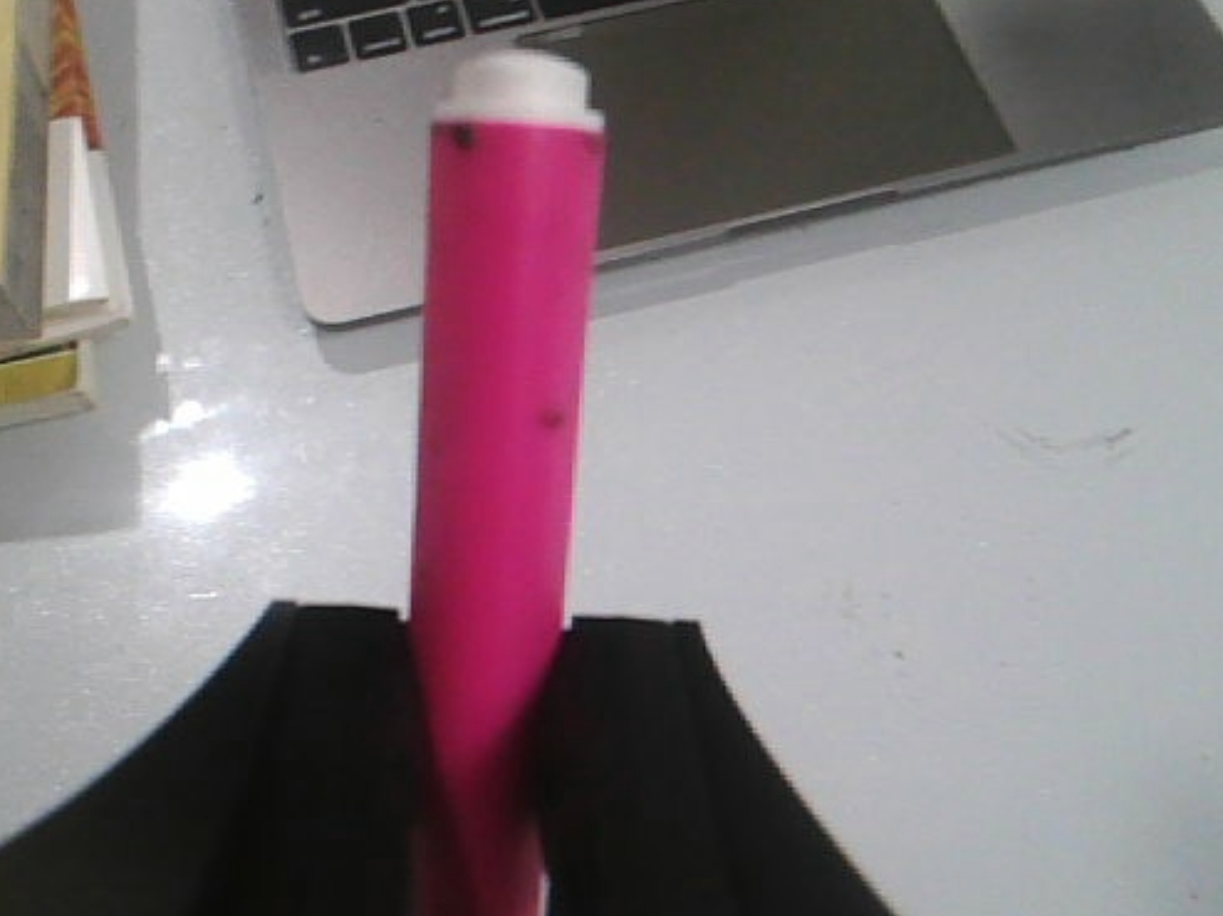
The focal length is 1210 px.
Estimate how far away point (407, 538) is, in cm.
32.7
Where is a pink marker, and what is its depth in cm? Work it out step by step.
Pixel: (516, 137)
Edge pixels: (413, 560), (564, 567)
Apparent size = sqrt((564 - 413)^2 + (567 - 560)^2) = 151 px
Physical size ≈ 1.3 cm
Depth = focal length * physical size / apparent size = 1210 * 1.3 / 151 = 10.4 cm
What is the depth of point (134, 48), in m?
0.403
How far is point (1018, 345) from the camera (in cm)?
35.2
